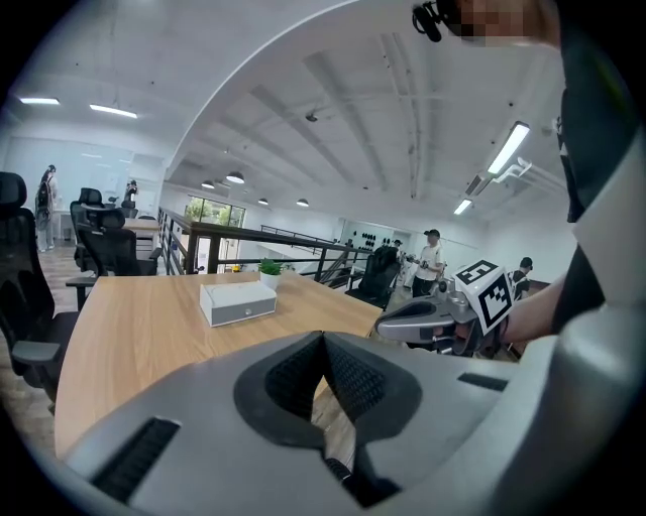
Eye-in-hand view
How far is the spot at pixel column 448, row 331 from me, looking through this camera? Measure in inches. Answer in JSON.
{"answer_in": 6.5}
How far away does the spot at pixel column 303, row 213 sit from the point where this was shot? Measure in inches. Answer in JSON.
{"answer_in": 246.4}
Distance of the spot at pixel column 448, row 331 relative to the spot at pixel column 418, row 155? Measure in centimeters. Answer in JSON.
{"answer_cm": 397.6}
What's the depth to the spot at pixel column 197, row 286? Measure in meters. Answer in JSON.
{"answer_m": 0.570}
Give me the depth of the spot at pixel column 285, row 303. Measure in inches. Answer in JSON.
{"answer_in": 26.8}
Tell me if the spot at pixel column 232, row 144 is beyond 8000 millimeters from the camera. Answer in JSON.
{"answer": false}
